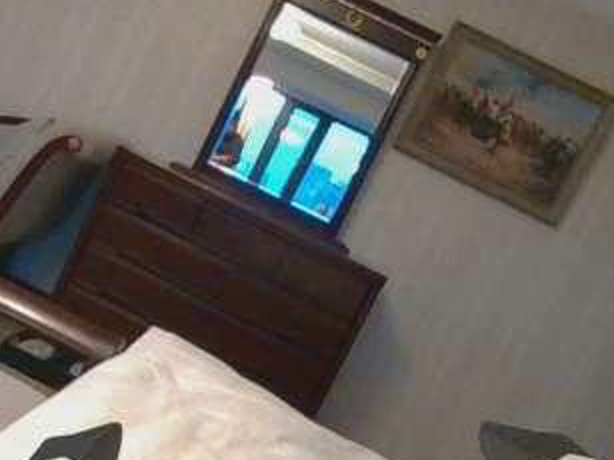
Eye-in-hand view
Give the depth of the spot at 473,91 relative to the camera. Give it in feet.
I'd say 11.2 ft.
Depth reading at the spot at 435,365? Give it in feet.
The depth is 11.4 ft.
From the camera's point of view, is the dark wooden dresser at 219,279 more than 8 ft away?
Yes.
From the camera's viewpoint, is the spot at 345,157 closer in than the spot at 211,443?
No.
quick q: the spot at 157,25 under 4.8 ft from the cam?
No.
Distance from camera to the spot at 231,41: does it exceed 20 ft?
No.
